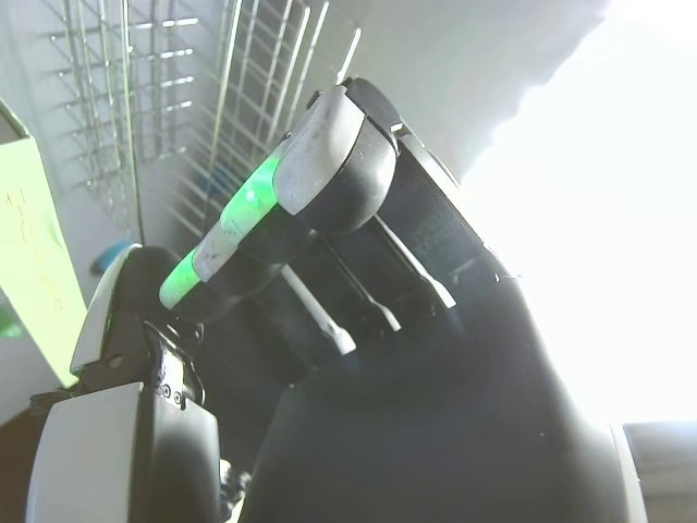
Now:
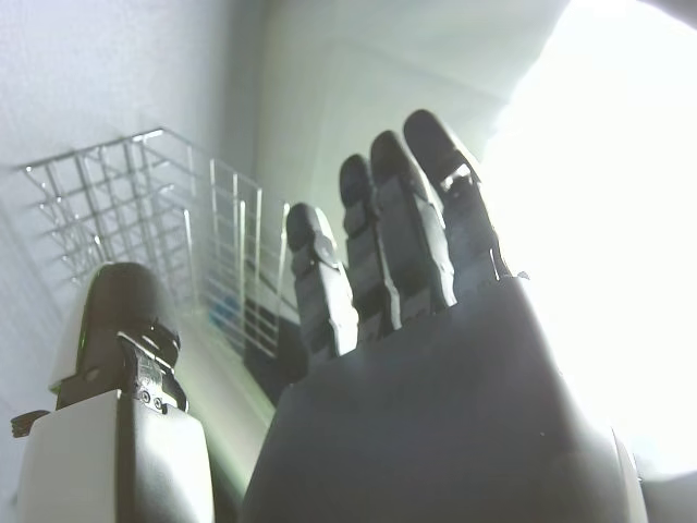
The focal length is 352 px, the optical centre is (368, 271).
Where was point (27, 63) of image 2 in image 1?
out of view
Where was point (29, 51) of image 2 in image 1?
out of view
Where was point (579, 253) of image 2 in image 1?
[625, 188]
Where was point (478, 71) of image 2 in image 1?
out of view
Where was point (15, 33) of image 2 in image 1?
out of view
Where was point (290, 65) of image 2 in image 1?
out of view
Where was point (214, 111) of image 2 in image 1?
out of view
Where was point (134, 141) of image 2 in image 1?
out of view
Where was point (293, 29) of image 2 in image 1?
out of view
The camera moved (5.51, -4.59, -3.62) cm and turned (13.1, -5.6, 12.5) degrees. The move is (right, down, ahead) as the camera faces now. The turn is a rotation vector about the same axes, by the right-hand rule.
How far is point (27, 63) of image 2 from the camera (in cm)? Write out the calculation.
Match in image 1: out of view, so can't triangulate
Estimated depth ≈ 21.2 cm
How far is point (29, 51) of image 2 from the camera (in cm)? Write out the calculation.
Match in image 1: out of view, so can't triangulate
Estimated depth ≈ 20.9 cm
